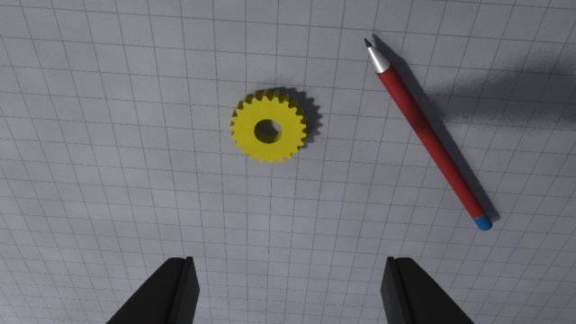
Depth estimate for pixel [325, 57], please.

182 millimeters

How far away does the pen near [428, 137] sit from the point where this was shot?

195 millimeters

pixel [542, 213] further from lens than the gear near [273, 111]

yes

